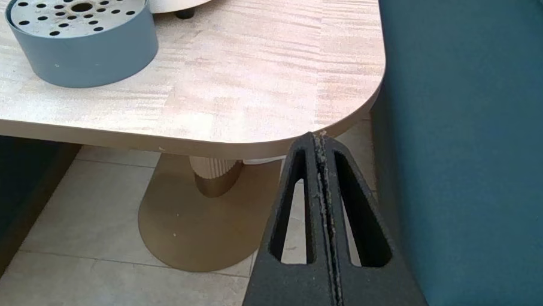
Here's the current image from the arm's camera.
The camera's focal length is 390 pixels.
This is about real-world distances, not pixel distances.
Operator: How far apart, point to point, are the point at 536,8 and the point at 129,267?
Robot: roughly 1.373 metres
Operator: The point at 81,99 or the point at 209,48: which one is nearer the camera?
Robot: the point at 81,99
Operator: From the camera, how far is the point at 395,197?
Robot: roughly 0.735 metres
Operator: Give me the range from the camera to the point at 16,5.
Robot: roughly 0.354 metres
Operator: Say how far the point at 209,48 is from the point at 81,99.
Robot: roughly 0.134 metres
